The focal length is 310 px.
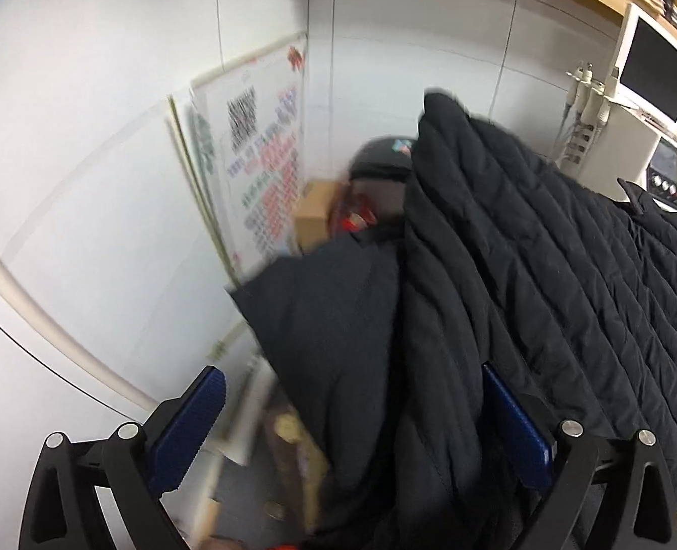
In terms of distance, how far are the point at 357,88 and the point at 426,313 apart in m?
1.071

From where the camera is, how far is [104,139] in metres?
0.282

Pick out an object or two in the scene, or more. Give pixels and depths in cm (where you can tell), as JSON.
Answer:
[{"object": "printed poster board", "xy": [260, 164], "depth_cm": 74.2}, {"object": "black quilted coat", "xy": [552, 265], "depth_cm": 10.4}, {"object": "dark screen", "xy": [653, 88]}, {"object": "cardboard box", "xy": [315, 215], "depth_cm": 111.0}, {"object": "white tiled wall", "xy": [98, 138]}]

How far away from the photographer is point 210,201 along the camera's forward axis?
56.6cm

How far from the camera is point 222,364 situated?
0.763 metres

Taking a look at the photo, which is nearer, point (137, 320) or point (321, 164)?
point (137, 320)

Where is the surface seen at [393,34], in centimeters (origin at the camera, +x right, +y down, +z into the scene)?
(16.5, -76.5, 74.8)

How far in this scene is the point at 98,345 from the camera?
33.7cm

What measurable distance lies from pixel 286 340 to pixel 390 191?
3.213 ft

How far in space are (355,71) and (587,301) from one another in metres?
1.056

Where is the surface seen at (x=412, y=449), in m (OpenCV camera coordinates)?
(0.020, 0.049, 0.075)

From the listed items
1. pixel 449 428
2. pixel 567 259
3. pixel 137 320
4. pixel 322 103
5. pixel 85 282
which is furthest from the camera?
pixel 322 103

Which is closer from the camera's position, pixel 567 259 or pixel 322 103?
pixel 567 259

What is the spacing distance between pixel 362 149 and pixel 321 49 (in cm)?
40.2

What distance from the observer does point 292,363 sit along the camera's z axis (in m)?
0.101

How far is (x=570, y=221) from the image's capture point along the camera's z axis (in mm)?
113

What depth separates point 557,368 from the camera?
0.090 meters

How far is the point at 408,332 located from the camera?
0.308ft
